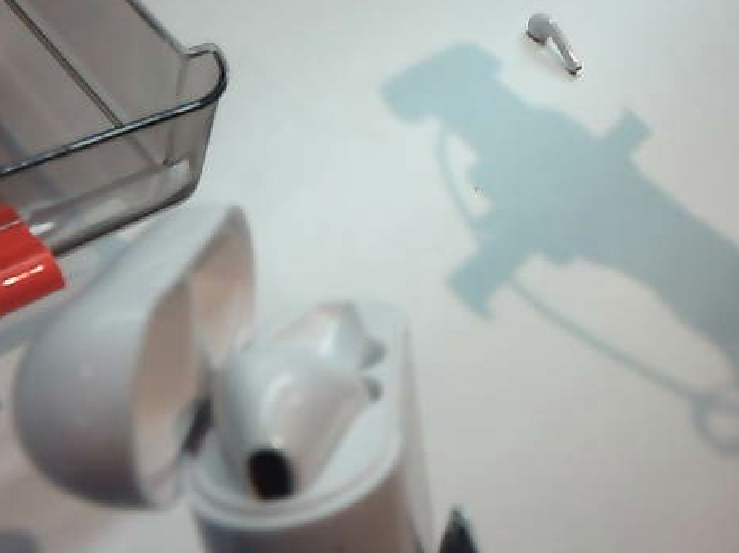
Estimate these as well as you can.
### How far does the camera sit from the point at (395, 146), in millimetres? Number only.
329

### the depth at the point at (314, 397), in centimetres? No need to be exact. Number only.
7

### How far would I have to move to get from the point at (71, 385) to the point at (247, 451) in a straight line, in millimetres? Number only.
16

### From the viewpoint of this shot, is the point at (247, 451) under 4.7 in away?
yes

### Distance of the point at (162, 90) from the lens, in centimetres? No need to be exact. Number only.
20

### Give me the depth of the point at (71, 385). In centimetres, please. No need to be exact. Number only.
6

